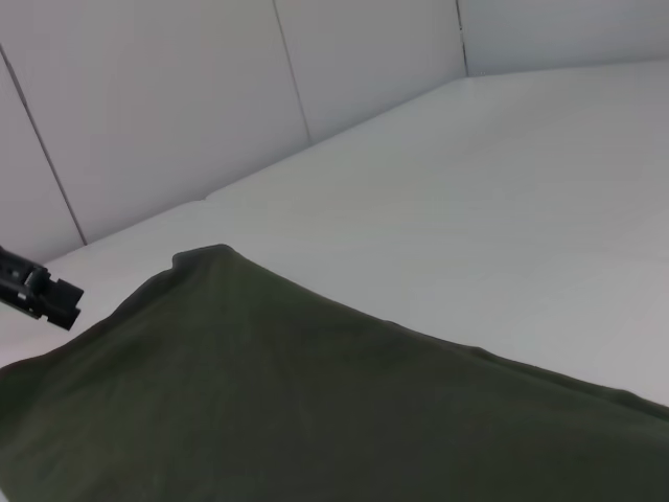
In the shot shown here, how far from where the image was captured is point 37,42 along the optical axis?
0.73 m

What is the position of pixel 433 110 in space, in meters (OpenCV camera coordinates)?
(0.148, -0.230, 1.017)

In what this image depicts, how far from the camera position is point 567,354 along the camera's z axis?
0.35 metres

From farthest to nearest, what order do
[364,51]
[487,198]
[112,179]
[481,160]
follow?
[364,51] → [112,179] → [481,160] → [487,198]

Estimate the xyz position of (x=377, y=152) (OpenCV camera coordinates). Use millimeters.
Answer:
(51, -140, 872)

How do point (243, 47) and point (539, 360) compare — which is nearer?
point (539, 360)

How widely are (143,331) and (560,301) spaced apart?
0.32m

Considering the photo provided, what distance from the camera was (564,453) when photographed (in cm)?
28.1

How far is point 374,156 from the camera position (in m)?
0.85

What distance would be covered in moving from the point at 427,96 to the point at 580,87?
0.29m

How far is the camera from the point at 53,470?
36.9 centimetres

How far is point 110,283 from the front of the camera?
644 mm

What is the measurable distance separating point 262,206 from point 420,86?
0.51 meters

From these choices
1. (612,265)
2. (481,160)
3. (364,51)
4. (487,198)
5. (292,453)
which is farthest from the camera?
(364,51)

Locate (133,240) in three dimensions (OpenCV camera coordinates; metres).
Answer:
(-0.251, -0.017, 0.769)

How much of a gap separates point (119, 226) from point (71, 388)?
42.1 centimetres

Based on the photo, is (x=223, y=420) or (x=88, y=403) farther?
(x=88, y=403)

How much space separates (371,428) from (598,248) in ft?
0.76

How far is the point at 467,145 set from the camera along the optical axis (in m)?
0.79

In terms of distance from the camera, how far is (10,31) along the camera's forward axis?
0.72 meters

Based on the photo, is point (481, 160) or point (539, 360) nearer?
point (539, 360)

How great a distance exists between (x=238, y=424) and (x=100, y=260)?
428 millimetres

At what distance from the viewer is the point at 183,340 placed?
479 mm
